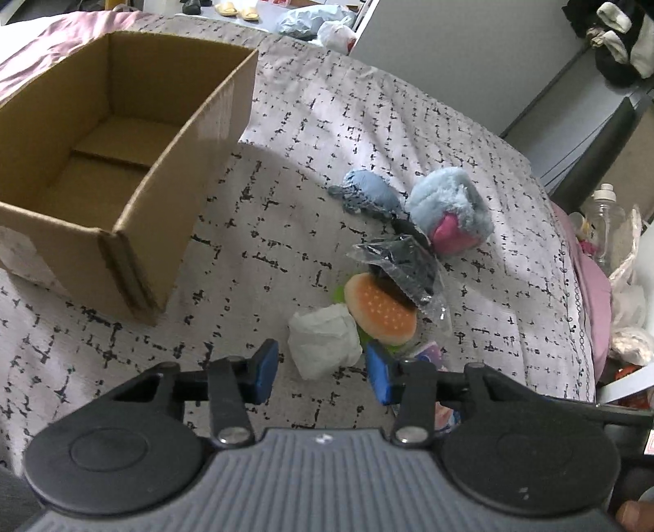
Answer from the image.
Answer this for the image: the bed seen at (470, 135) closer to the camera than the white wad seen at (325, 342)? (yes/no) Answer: no
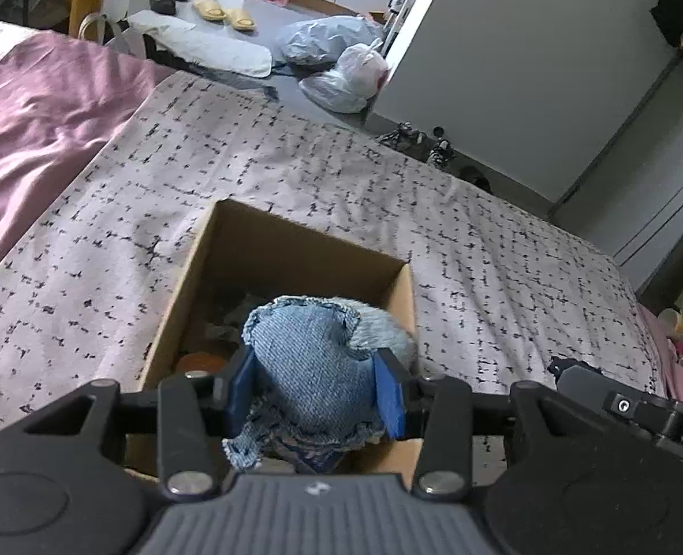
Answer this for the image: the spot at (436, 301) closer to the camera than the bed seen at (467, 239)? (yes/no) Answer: yes
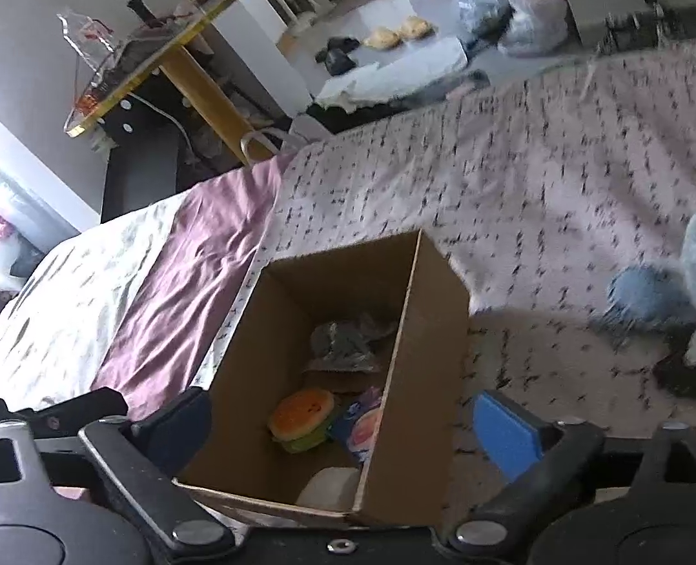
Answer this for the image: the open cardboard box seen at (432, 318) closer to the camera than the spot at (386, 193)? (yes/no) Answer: yes
